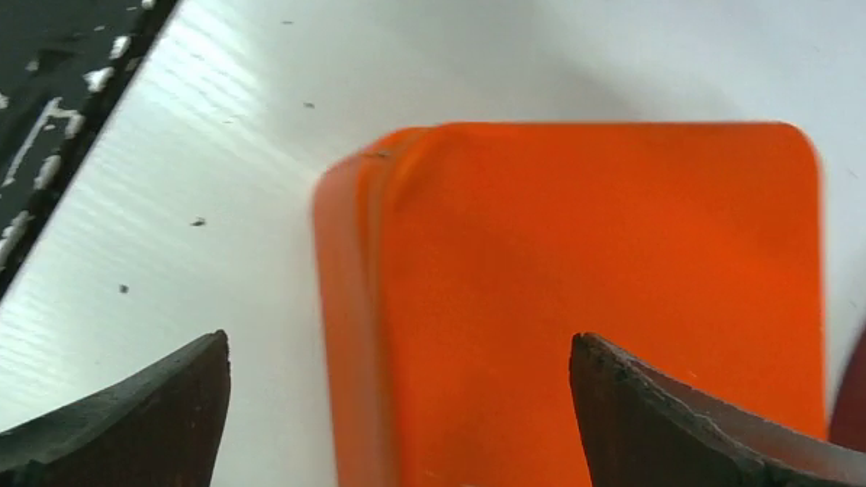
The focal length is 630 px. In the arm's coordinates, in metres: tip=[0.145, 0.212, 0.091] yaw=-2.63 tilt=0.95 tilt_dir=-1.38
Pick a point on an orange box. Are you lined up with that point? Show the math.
Orange box: at (517, 236)
Spot straight below the gripper: (362, 335)
Gap right in the image: about 0.044 m
Gap up in the image: about 0.028 m
Image right, in the arm's axes = (cos(yaw), sin(yaw)) = (cos(-2.63), sin(-2.63)) = (-0.872, -0.490)
Image up, in the arm's axes = (-sin(yaw), cos(yaw)) = (0.490, -0.872)
Move = gap right * image right + gap up * image up = 0.044 * (-0.872, -0.490) + 0.028 * (0.490, -0.872) = (-0.025, -0.046) m
Target = tip + move = (0.145, 0.212) + (-0.025, -0.046) = (0.120, 0.166) m
Distance to move = sqrt((-0.025)^2 + (-0.046)^2) = 0.052 m
Lined up (within 0.02 m)? 0.052 >= 0.02, so no
